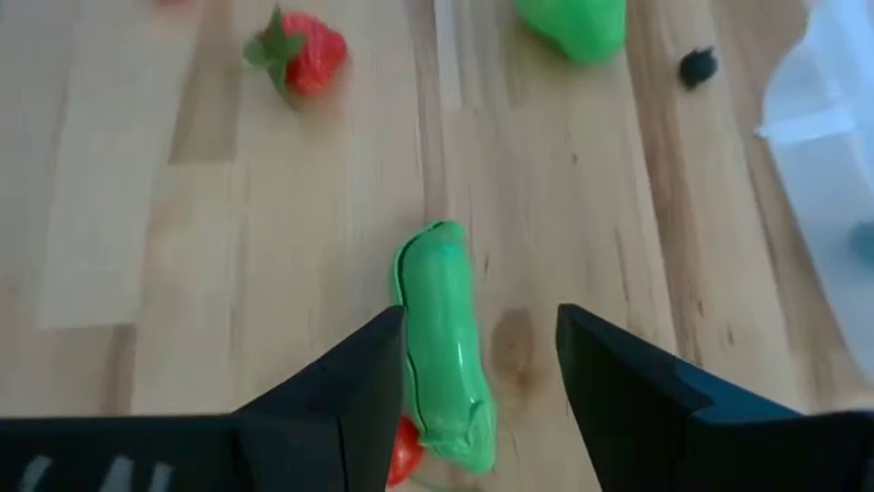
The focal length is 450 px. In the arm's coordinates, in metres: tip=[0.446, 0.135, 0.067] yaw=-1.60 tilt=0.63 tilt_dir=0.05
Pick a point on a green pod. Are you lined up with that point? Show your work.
Green pod: pixel (444, 340)
Spot straight below the gripper: (482, 341)
Offset right in the image ≈ -0.014 m
Offset up in the image ≈ -0.002 m
Image right, in the arm's axes = (cos(yaw), sin(yaw)) = (cos(-1.60), sin(-1.60)) = (-0.029, -1.000)
Image up, in the arm's axes = (-sin(yaw), cos(yaw)) = (1.000, -0.029)
Move = offset right * image right + offset up * image up = -0.014 * (-0.029, -1.000) + (-0.002) * (1.000, -0.029) = (-0.002, 0.014) m
Target = tip + move = (0.446, 0.135) + (-0.002, 0.014) = (0.444, 0.149) m
Distance to move = sqrt((-0.002)^2 + 0.014^2) = 0.014 m
Lined up (within 0.02 m)? 0.014 < 0.02, so yes
